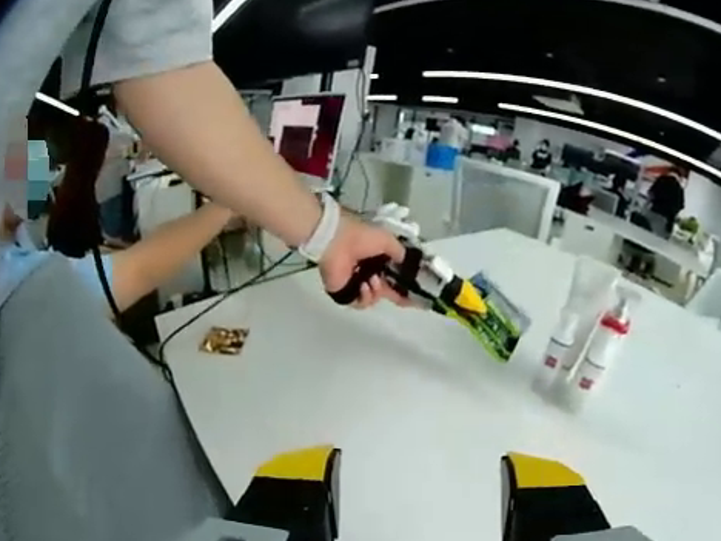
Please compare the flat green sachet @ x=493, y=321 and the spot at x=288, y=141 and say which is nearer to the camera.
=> flat green sachet @ x=493, y=321
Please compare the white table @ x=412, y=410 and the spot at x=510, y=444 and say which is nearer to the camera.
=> spot at x=510, y=444
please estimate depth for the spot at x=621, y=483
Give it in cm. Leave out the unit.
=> 21.0
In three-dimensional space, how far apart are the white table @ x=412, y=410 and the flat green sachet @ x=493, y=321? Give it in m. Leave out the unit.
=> 0.148
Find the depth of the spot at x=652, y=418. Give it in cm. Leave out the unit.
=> 28.8
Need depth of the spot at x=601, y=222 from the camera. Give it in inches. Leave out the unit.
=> 75.4
